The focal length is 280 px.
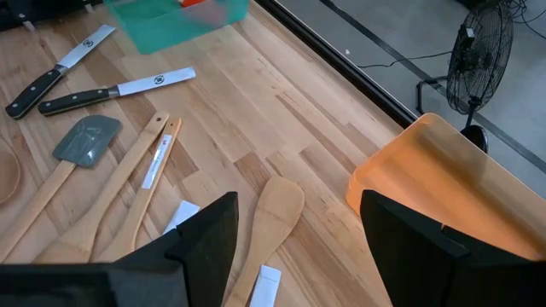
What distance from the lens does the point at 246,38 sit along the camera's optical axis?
0.558m

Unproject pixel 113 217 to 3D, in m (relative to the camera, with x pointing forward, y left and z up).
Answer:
(0.356, 0.214, -0.084)

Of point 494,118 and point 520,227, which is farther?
point 494,118

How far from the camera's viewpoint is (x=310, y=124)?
1.521 ft

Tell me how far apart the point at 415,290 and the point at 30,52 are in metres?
0.663

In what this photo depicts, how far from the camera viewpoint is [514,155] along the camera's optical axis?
5.131 ft

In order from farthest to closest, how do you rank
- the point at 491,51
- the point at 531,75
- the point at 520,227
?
the point at 531,75
the point at 491,51
the point at 520,227

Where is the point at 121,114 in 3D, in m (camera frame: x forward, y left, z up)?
(0.437, 0.250, 0.061)

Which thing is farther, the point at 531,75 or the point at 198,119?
the point at 531,75

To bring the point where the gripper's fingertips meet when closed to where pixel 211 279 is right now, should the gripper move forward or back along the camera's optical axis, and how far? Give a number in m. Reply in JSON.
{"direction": "back", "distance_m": 0.036}

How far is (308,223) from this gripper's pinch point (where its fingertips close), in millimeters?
282

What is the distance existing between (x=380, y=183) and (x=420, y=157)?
0.280 feet

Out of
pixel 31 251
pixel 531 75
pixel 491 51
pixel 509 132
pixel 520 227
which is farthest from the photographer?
pixel 531 75

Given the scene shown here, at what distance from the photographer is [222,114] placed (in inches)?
17.99

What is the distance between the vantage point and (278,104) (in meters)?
0.479

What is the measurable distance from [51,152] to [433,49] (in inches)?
90.02

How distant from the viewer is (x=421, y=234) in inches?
2.72

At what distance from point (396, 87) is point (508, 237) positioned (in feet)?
5.014

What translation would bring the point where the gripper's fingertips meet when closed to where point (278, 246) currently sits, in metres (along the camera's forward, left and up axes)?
(0.249, 0.011, -0.103)

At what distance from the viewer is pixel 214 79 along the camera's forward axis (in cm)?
49.3

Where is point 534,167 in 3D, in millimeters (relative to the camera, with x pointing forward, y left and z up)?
(1536, -1436, -82)

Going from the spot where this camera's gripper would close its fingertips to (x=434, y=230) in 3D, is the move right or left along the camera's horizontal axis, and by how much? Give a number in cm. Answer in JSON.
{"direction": "right", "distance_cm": 3.0}

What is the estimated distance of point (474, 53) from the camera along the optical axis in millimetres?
1339

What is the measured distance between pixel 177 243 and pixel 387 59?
2.089 m

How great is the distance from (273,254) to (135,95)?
0.340 meters

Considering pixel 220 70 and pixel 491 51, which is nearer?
pixel 220 70

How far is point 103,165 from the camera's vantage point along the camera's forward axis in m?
0.390
